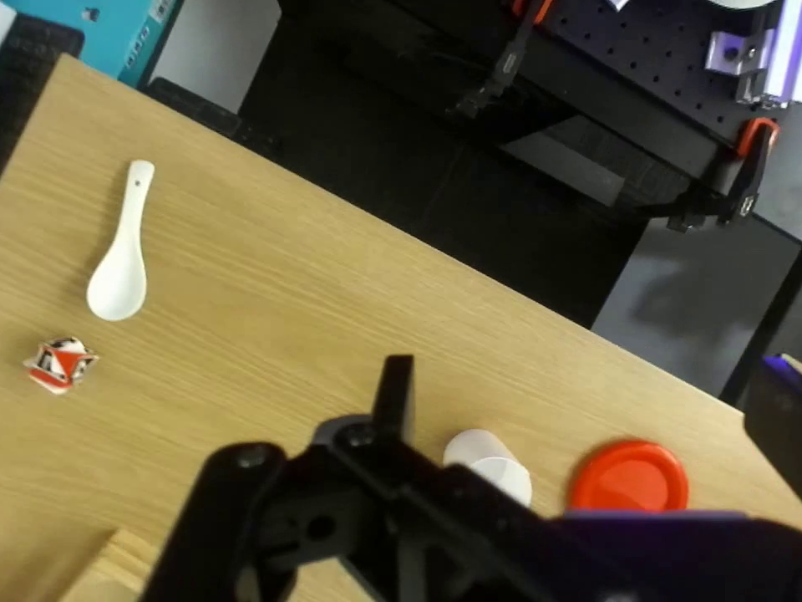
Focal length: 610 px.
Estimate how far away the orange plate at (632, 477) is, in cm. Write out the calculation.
Actual span ≈ 12.5 cm
Edges: (576, 476), (685, 476)
Span in the image = 685 - 576 = 109 px
Depth = focal length * actual span / span in the image = 610 * 12.5 / 109 = 70.0 cm
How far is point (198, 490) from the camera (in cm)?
9.9
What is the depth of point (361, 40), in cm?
123.4
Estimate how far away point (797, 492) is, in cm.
13.7
